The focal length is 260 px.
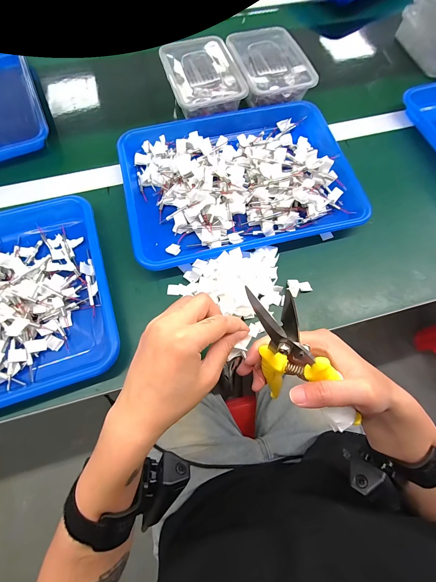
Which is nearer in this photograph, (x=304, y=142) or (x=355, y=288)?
(x=355, y=288)

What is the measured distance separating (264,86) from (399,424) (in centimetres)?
50.5

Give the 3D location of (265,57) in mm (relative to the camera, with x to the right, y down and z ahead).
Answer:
(82, -397, 438)

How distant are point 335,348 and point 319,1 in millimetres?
866

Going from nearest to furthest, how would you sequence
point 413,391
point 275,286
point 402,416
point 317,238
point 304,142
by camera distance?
point 402,416 → point 275,286 → point 317,238 → point 304,142 → point 413,391

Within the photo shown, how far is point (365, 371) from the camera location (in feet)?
0.71

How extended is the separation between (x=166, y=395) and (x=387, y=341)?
1.15m

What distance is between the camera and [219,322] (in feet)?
0.71

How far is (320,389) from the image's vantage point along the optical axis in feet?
0.66

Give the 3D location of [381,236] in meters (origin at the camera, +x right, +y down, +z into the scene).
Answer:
(0.243, -0.082, 0.383)

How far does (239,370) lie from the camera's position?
0.822 ft

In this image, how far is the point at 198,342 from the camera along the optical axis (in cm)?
19.7

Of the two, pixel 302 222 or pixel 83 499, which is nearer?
pixel 83 499

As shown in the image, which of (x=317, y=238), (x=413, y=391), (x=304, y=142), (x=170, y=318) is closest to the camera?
(x=170, y=318)

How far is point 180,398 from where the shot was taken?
20.1 centimetres

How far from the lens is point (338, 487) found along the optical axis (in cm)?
28.4

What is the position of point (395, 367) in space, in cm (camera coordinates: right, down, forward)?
(73.2, 31.4, 106.0)

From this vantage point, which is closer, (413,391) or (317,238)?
(317,238)

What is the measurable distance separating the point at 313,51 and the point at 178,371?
0.93 meters

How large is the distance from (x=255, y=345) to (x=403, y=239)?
302 mm

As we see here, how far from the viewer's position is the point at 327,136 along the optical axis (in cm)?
41.2

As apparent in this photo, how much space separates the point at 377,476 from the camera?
0.24 meters

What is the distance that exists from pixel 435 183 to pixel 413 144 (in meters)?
0.08
